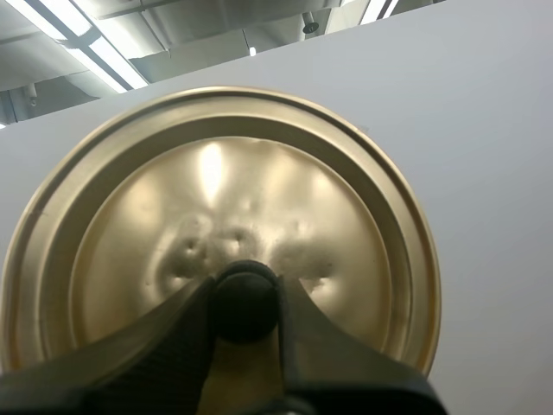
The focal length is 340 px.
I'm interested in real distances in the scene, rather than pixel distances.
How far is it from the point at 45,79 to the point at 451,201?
12.146ft

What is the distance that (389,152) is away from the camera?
40.4cm

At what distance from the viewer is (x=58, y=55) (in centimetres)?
272.8

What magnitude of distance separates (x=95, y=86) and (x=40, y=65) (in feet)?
1.395

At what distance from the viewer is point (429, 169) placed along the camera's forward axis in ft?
1.329

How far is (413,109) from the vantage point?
0.407 meters

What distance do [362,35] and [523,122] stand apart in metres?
0.222

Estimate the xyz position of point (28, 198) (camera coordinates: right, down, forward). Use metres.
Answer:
(-0.313, -0.010, 0.410)

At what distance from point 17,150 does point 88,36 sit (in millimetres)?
2643

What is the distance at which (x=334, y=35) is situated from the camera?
0.413 meters

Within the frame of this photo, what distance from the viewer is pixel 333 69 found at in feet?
1.343

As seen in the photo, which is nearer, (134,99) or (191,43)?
(134,99)

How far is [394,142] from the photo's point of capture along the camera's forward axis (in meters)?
0.406

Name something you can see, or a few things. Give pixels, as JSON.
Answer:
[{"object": "lid", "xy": [217, 199]}]

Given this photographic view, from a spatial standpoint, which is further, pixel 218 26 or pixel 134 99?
pixel 218 26

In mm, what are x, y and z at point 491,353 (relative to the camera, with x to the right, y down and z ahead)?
(259, 182, 413)

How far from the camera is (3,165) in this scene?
16.25 inches
